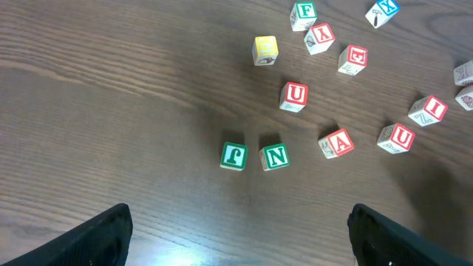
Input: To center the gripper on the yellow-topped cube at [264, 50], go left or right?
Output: right
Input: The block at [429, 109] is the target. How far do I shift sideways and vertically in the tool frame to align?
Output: right: 0.277 meters / down: 0.048 meters
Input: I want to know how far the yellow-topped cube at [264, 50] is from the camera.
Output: 0.342 meters
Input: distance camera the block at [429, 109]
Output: 0.343 meters
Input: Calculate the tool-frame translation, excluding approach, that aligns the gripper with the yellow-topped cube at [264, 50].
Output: right: 0.038 meters / up: 0.028 meters
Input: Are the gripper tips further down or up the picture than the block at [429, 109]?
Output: down
